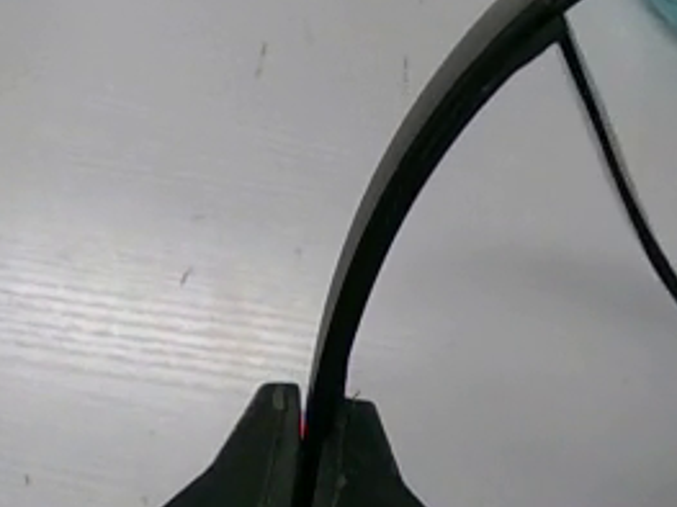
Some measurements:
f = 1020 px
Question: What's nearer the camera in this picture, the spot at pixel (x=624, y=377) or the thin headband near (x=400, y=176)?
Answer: thin headband near (x=400, y=176)

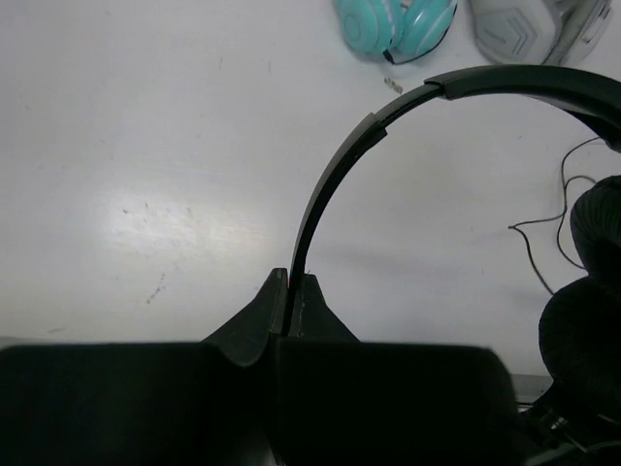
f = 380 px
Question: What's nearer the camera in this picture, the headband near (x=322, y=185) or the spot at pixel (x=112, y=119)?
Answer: headband near (x=322, y=185)

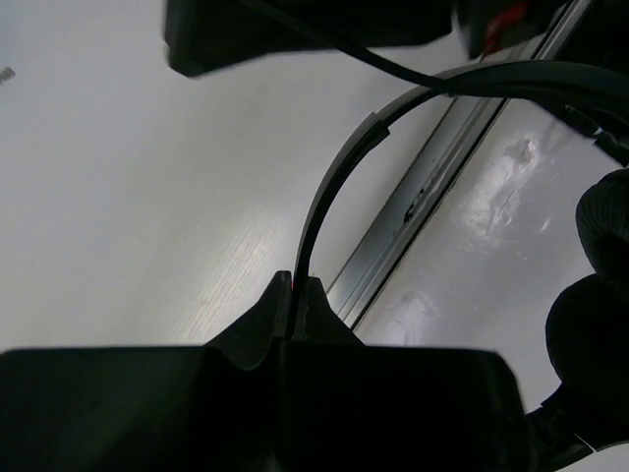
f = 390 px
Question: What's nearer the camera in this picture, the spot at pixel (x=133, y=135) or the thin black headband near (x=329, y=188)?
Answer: thin black headband near (x=329, y=188)

